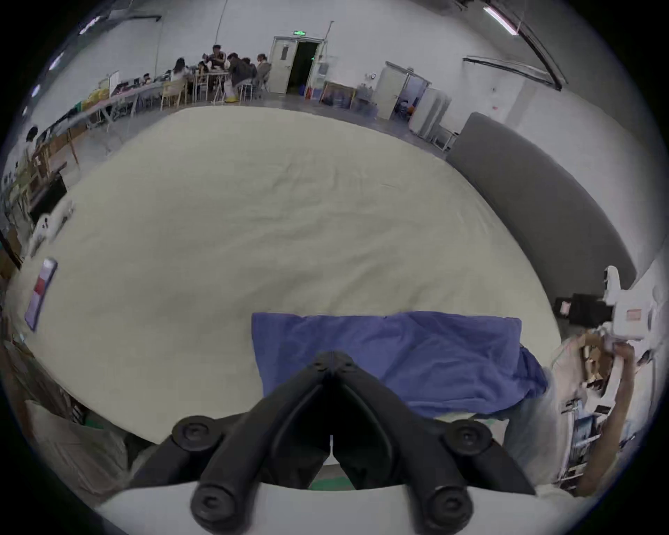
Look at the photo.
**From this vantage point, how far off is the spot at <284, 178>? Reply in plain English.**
The depth of the spot at <284, 178> is 16.8 in.

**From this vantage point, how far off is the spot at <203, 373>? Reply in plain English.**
The depth of the spot at <203, 373> is 6.6 in.

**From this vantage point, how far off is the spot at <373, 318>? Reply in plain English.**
The depth of the spot at <373, 318> is 10.5 in.

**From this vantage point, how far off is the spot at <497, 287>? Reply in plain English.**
The depth of the spot at <497, 287> is 16.9 in.

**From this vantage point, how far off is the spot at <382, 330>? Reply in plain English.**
The depth of the spot at <382, 330> is 10.0 in.

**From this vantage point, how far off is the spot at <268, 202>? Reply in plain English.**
The depth of the spot at <268, 202> is 14.1 in.

